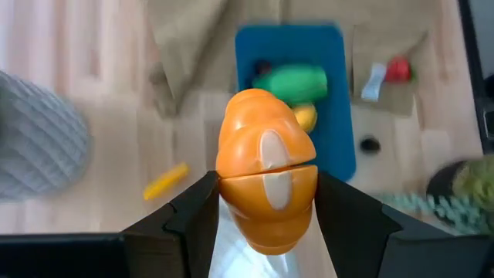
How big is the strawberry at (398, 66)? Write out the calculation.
True size ~ 3.5 cm
Opposite edges: (398, 56), (398, 82)
Size in pixels = 82 - 56 = 26 px
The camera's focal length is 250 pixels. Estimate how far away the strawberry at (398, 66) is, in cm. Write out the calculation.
Depth = focal length * true size / size in pixels = 250 * 3.5 / 26 = 33.7 cm
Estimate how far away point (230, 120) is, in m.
0.112
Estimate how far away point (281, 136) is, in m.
0.100
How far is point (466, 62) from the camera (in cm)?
38.0
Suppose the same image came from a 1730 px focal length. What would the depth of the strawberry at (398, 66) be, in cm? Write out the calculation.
Depth = focal length * true size / size in pixels = 1730 * 3.5 / 26 = 232.9 cm
